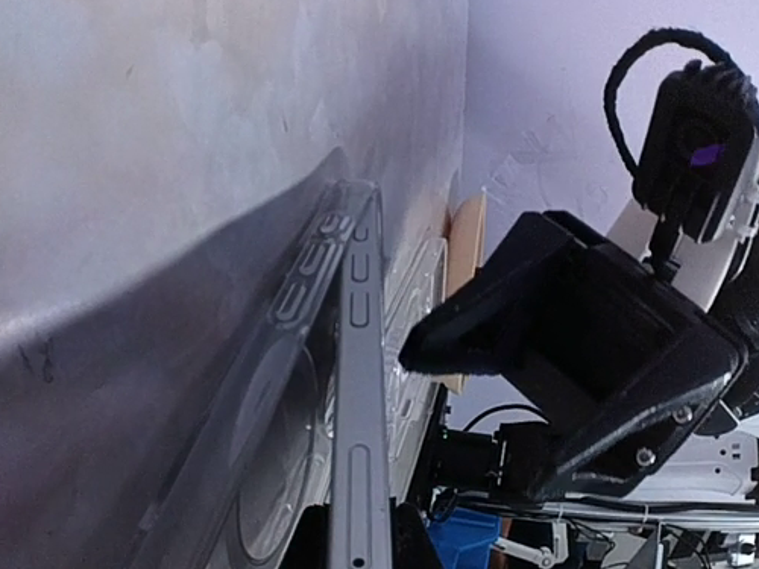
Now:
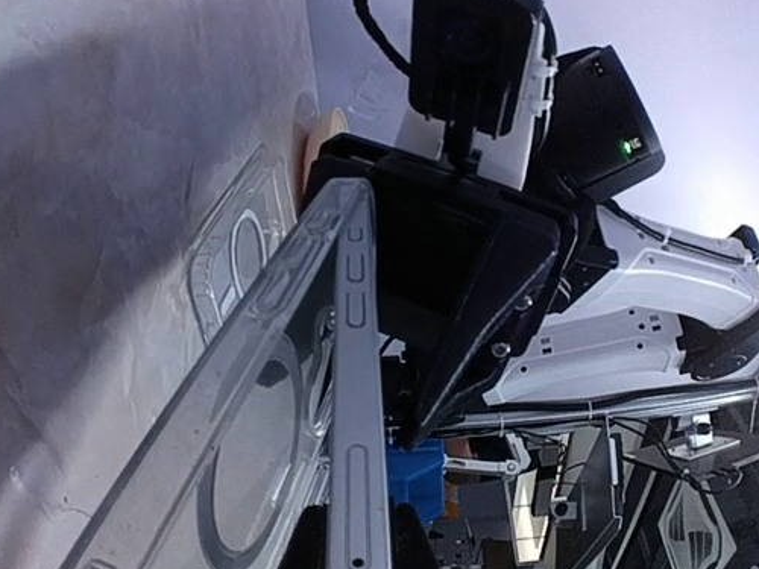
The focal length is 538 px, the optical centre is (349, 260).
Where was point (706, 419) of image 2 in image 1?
[751, 540]
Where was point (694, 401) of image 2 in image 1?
[743, 520]
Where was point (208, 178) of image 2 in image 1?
[400, 260]
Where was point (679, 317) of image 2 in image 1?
out of view
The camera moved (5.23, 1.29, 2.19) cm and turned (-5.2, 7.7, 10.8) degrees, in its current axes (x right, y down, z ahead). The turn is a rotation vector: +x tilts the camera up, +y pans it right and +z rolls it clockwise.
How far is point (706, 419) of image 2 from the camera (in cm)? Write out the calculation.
Match in image 1: (751, 540)
Lens distortion: too large to triangulate
Depth by eye ≈ 75.6 cm
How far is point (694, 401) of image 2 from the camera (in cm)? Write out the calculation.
Match in image 1: (743, 520)
Lens distortion: too large to triangulate
Depth by eye ≈ 74.1 cm
